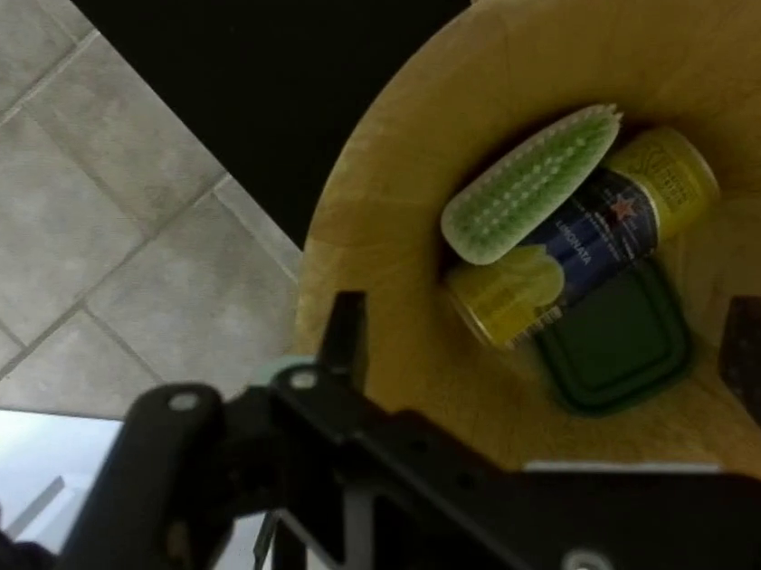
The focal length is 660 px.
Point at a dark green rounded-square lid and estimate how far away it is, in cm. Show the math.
Location: (621, 343)
Edges: (551, 383), (679, 308)
Apparent span = sqrt((679 - 551)**2 + (383 - 308)**2) = 148 px
Real span ~ 8.9 cm
Depth = focal length * real span / apparent span = 660 * 8.9 / 148 = 39.7 cm
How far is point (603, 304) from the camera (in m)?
0.396
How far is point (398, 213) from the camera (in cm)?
28.6
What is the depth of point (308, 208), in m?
0.403
